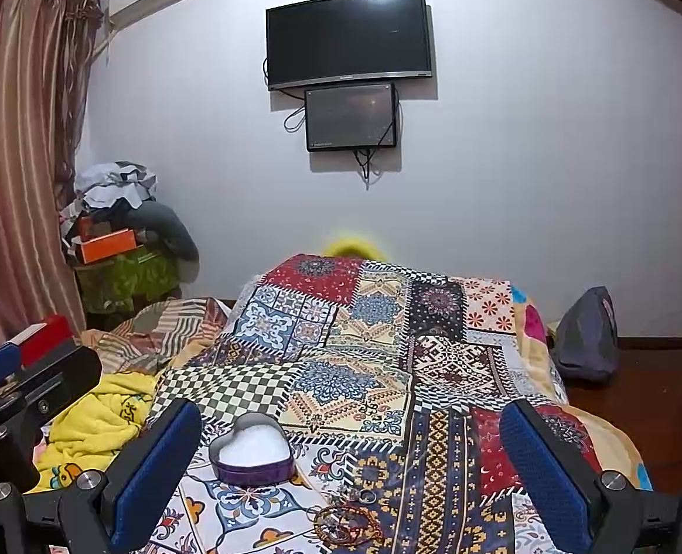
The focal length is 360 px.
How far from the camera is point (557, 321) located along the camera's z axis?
157.5 centimetres

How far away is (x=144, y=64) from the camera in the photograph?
64.19 inches

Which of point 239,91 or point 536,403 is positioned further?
point 239,91

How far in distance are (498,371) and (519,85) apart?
128.7 centimetres

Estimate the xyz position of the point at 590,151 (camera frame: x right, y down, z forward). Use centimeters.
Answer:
(112.3, -59.4, 129.0)

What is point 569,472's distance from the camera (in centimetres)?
6.4

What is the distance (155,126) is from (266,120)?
709 mm

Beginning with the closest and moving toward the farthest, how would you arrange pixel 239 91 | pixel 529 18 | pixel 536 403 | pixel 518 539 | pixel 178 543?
1. pixel 518 539
2. pixel 178 543
3. pixel 536 403
4. pixel 529 18
5. pixel 239 91

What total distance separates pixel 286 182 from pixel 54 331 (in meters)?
1.227

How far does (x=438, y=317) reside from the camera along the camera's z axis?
33.27 inches

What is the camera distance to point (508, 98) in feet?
4.339

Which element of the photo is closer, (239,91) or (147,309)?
(147,309)

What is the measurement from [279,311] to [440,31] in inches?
54.51

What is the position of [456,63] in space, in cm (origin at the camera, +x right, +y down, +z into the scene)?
(49.3, -94.3, 132.8)

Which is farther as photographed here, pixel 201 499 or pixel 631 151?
pixel 631 151

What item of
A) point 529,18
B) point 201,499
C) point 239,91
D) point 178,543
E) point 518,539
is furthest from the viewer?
point 239,91

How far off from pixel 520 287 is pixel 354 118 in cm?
109.0

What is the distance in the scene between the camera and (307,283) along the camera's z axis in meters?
0.940

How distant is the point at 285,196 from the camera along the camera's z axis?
171.0cm

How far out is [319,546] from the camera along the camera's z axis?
281 millimetres

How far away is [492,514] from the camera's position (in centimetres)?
26.3

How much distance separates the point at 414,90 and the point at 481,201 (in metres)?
0.574

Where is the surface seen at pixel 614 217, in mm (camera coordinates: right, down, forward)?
(1294, -311, 1344)
